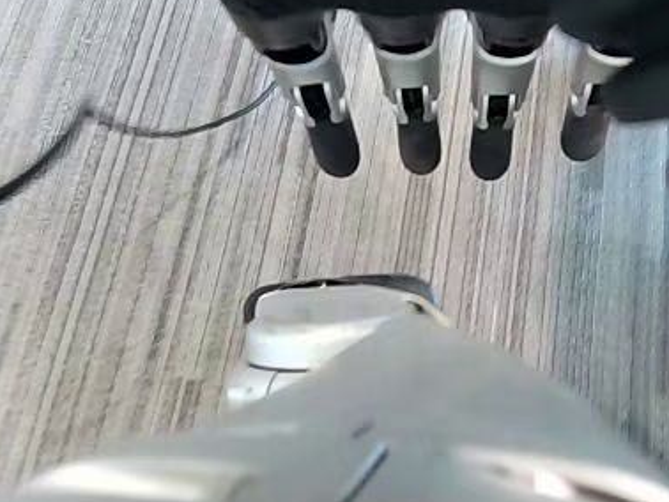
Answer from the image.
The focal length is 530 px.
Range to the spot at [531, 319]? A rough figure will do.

50 centimeters.

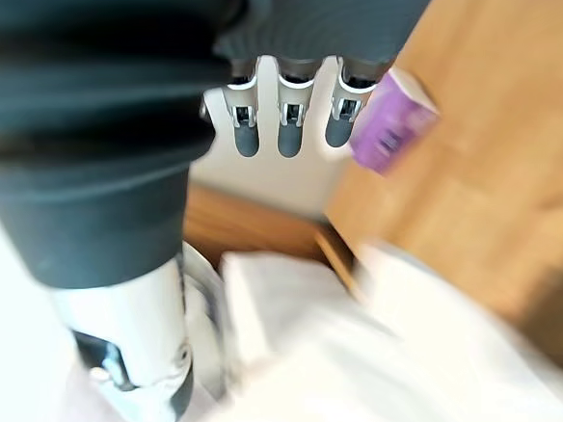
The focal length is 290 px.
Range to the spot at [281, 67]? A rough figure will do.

13 centimeters.

